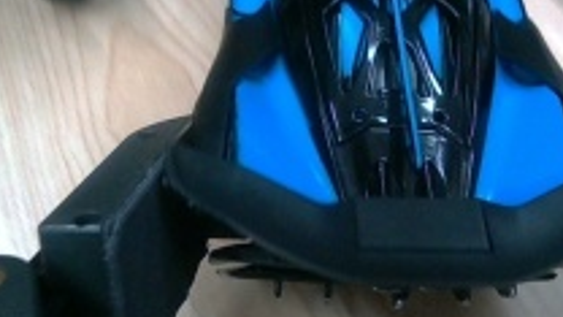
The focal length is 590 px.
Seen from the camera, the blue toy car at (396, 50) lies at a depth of 89 millimetres.
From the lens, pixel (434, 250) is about 66 millimetres away.
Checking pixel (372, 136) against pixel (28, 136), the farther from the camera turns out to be pixel (28, 136).
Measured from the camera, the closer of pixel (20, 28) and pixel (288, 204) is pixel (288, 204).
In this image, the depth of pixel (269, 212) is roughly 73 millimetres.
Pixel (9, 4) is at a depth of 164 millimetres.
